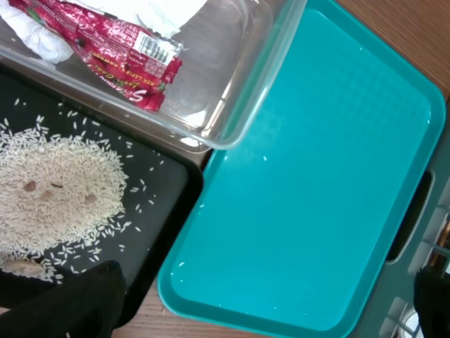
Prompt: Work out how the tool tip must move in its own frame to touch the shallow black tray at (0, 289). Measure in centimetres. Return JSON. Positive means right and down and forward.
Response: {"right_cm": -25.7, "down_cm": 15.6, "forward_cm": 13.6}

Prompt: Tell me how to nudge the arm so it's aiming right at the red snack wrapper. Measure in centimetres. Return JSON. Use signs: + is right and down.
Response: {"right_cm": -12.5, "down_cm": -4.3}

Prompt: How far should the hand move laterally to line up with the teal tray at (273, 264)? Measure in centimetres. Return JSON. Use signs: + is right.
Response: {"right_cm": 0.2}

